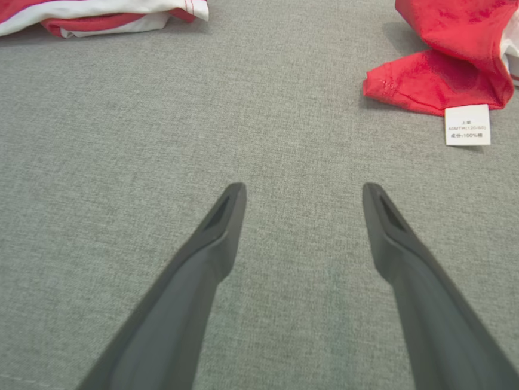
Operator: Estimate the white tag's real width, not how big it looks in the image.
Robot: 2.7 centimeters
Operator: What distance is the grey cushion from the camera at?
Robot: 16.4 centimeters
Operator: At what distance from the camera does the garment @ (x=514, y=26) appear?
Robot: 19.3 centimeters
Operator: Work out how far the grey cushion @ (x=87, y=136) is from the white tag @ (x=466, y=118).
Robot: 22.9 centimeters
